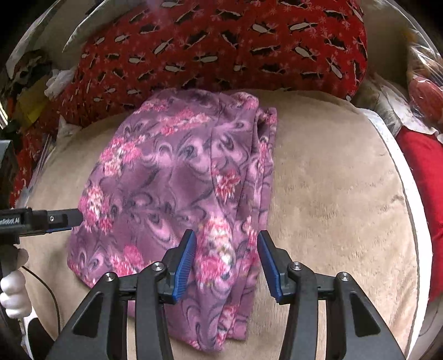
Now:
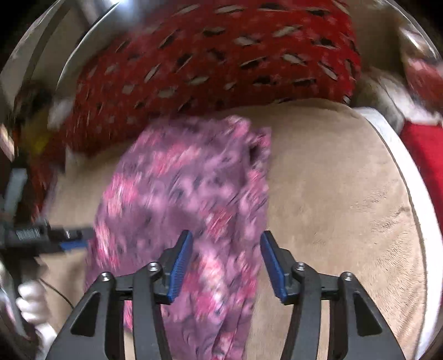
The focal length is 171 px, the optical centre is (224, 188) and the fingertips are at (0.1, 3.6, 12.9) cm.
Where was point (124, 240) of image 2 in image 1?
[121, 200]
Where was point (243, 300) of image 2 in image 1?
[249, 268]
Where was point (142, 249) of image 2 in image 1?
[142, 208]
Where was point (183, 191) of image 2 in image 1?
[193, 150]
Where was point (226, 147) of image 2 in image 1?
[237, 116]
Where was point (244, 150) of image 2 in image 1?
[254, 121]
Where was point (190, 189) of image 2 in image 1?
[201, 149]
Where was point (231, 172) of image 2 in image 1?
[242, 138]
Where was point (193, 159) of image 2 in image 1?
[203, 124]
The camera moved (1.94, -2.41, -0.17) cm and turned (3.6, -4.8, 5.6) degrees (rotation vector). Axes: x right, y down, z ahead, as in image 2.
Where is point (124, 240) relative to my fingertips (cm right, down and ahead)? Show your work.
In image 1: (121, 200)
Lens distortion: too large to triangulate
Depth by eye ≈ 14.7 cm
Right of the camera ≈ -10.3 cm
Down from the camera ≈ 5.3 cm
From the fingertips = (right, down, depth) - fingertips = (-10.3, 5.3, 14.7) - (0.1, 3.6, 12.9) = (-10.4, 1.7, 1.8) cm
If I closed now, would that point be between the fingertips? no
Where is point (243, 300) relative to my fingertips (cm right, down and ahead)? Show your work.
In image 1: (249, 268)
Lens distortion: large, but it mostly cancels out here
Without the rotation = (249, 268) rotated by (-3.6, 4.8, -5.6) degrees = (274, 279)
Disparity in x = 274 - 243 = 31 px
Pixels from centre = 274 - 224 = 50 px
Depth = (focal length * move right - pixels from centre * move ahead) / disparity = (171 * 1.94 - 50 * (-0.17)) / 31 = (331.74 - (-8.5)) / 31 = 340.24 / 31 = 11.0 cm
Right of the camera ≈ 1.4 cm
Down from the camera ≈ 8.6 cm
From the fingertips = (right, down, depth) - fingertips = (1.4, 8.6, 11.0) - (0.1, 3.6, 12.9) = (1.3, 5.0, -1.9) cm
If I closed now, would that point be between the fingertips? no
